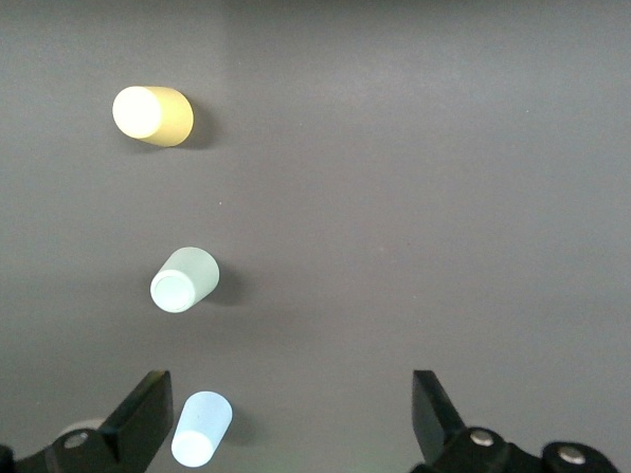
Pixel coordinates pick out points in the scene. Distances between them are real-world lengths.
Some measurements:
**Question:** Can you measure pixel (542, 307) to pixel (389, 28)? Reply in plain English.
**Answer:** Pixel (389, 28) lies at a distance from pixel (542, 307) of about 44.3 cm.

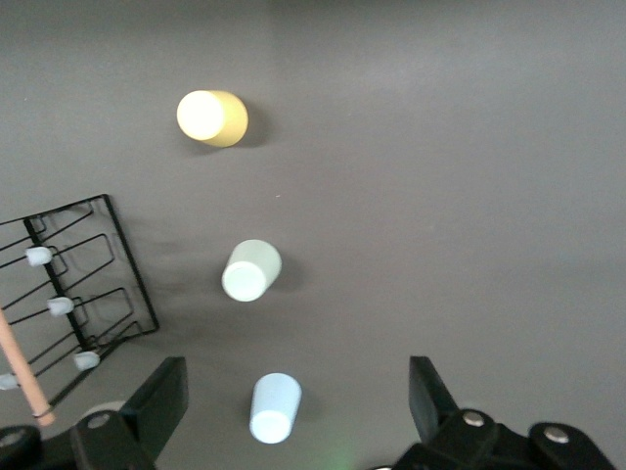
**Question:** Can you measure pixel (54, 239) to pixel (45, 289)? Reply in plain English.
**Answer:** Pixel (45, 289) lies at a distance from pixel (54, 239) of about 8.7 cm.

